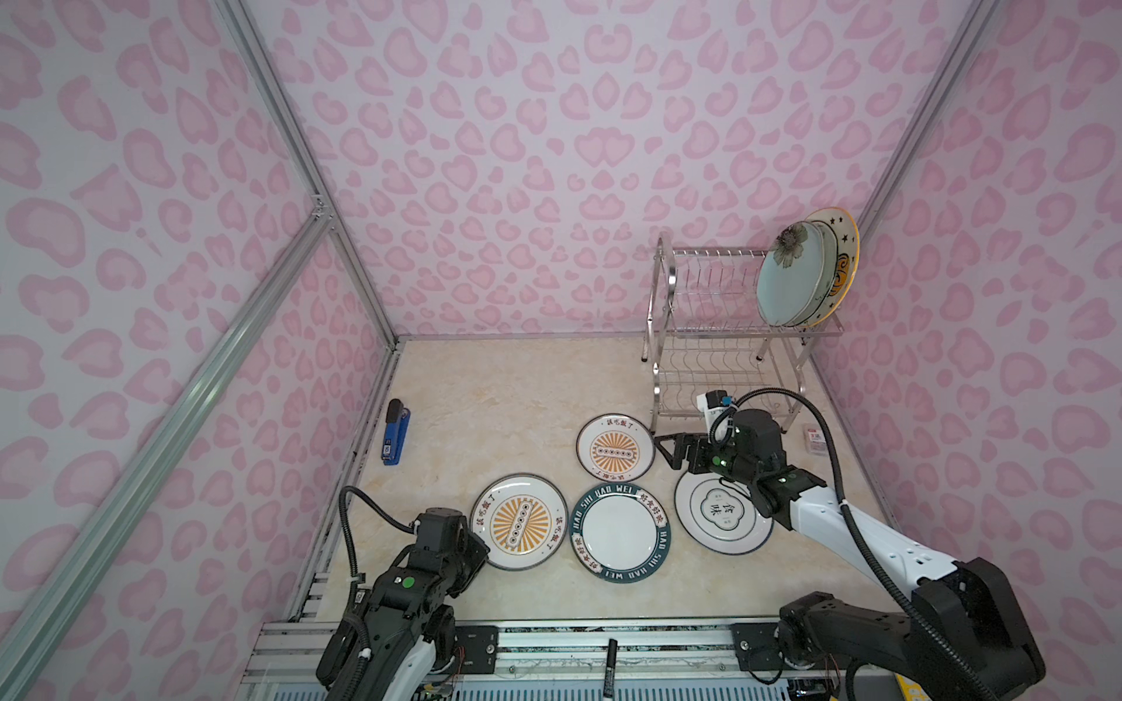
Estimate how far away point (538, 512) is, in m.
0.904
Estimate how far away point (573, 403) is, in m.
1.087
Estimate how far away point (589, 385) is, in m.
1.124
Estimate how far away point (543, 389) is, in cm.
111.6
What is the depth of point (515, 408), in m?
1.083
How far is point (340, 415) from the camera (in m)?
1.045
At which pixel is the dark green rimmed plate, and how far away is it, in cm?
(618, 534), 86.8 cm
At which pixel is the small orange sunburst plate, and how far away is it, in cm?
(617, 447), 99.8 cm
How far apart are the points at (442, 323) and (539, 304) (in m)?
0.289
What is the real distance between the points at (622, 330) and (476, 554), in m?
0.735
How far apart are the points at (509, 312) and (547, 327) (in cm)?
11.8
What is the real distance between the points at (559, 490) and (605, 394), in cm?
29.0
